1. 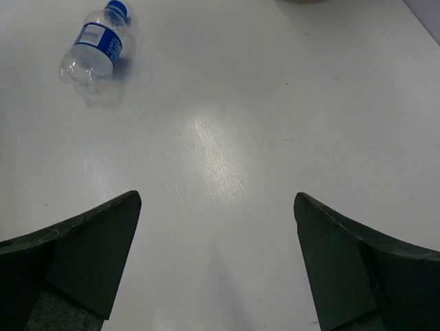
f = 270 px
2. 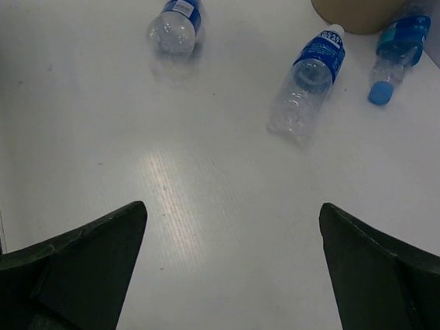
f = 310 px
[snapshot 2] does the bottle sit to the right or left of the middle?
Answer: right
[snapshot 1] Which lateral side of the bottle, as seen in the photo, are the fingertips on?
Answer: right
